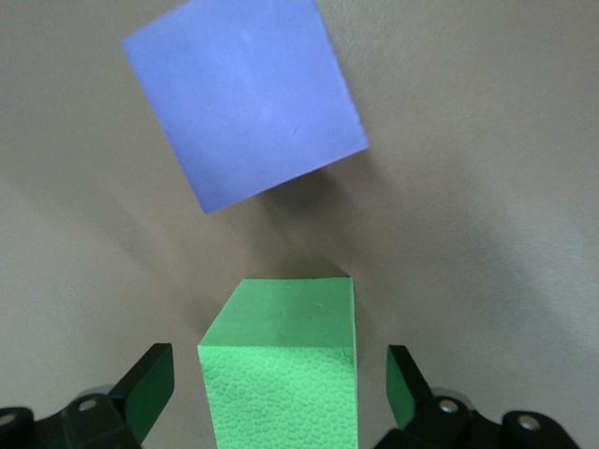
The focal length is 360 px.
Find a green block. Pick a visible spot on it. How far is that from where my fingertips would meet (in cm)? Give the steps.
Where the fingertips would meet: at (279, 365), depth ~ 16.4 cm
Green block: at (277, 350), depth ~ 13.4 cm
Forward = object depth - fingertip depth = 13.4 - 16.4 = -3.0 cm
Right of the fingertips ~ 0.1 cm
Down from the fingertips ~ -1.7 cm
Straight-line distance = sqrt(forward**2 + right**2 + down**2) = sqrt((-3.0)**2 + 0.1**2 + (-1.7)**2) = 3.4 cm
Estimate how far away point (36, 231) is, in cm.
20.5
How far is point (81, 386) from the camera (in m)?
0.237
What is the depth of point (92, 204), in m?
0.195
